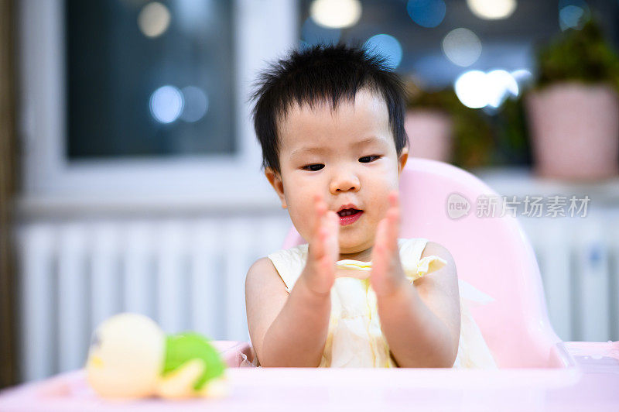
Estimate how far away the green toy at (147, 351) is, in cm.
101.7
